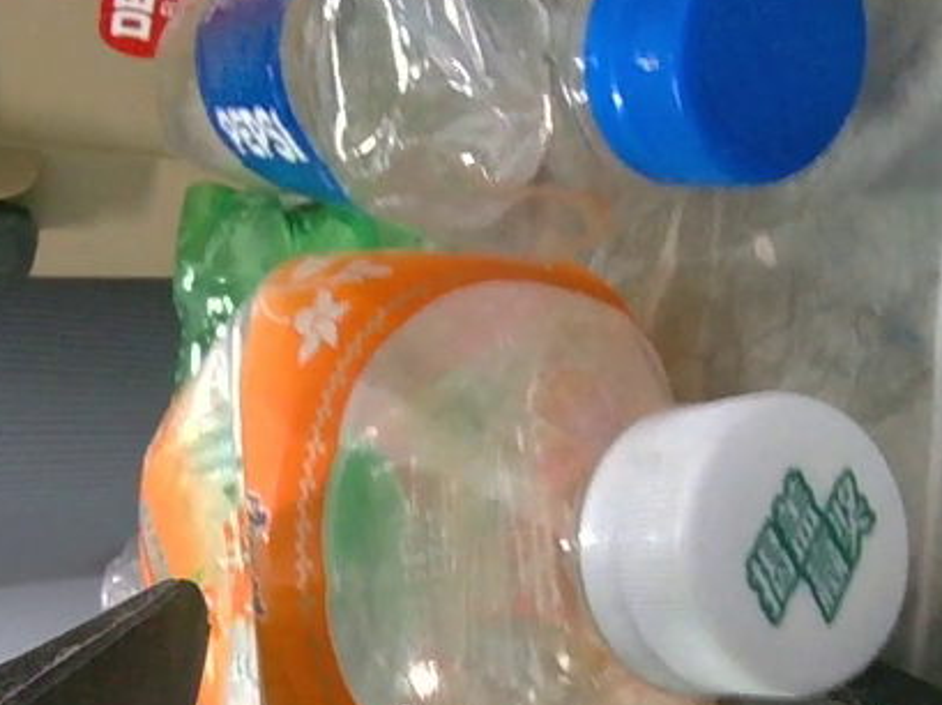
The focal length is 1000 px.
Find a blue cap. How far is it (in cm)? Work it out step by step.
Position in the image: (728, 14)
Edge pixels: (586, 57), (864, 57)
Size in pixels = 864 − 586 = 278 px
Actual size ≈ 3.1 cm
Depth = focal length × actual size ÷ size in pixels = 1000 × 3.1 ÷ 278 = 11.2 cm
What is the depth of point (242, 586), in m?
0.135
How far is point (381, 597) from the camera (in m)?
0.124
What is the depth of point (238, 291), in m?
0.254
